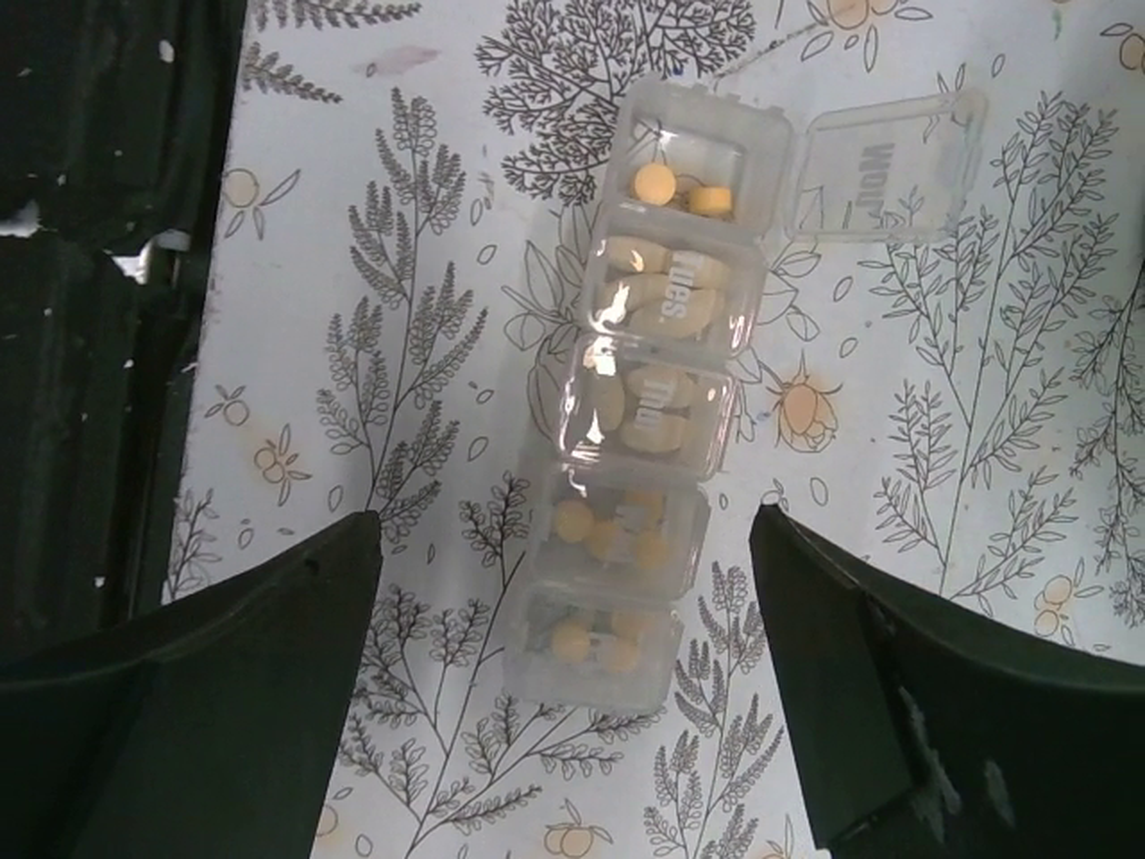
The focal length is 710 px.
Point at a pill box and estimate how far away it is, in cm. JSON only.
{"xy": [646, 410], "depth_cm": 16.4}
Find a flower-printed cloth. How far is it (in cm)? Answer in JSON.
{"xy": [940, 407], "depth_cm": 19.4}
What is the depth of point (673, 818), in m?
0.198
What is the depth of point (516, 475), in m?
0.179
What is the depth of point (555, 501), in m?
0.162
